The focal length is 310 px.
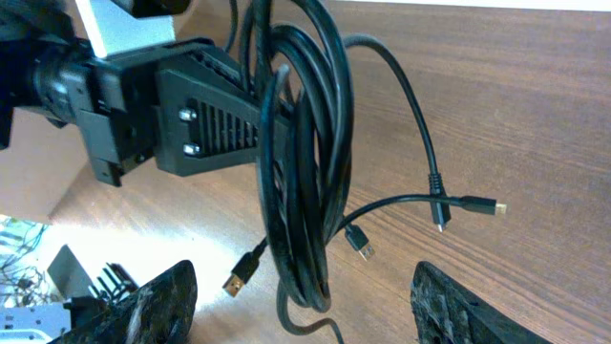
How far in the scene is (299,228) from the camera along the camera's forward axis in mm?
113

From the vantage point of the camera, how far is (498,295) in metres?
0.358

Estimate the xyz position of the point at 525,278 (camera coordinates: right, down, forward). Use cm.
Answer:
(25.6, 12.5, 35.4)

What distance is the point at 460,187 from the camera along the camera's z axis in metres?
0.424

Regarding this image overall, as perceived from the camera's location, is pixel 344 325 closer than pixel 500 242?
No

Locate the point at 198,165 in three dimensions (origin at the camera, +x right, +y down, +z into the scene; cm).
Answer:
(-6.0, -0.3, 17.6)

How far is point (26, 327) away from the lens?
0.362 meters

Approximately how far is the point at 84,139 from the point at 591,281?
47.3cm

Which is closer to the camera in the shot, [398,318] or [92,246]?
[398,318]

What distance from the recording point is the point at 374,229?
1.481 feet

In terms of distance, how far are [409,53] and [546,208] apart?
1.077 ft

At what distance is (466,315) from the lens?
6.3 centimetres

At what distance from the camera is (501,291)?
35.9 cm

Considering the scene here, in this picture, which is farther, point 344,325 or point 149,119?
point 344,325

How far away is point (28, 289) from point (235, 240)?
248.2 centimetres

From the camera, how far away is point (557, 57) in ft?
1.435

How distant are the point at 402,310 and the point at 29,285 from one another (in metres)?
2.748

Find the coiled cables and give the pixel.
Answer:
(305, 182)
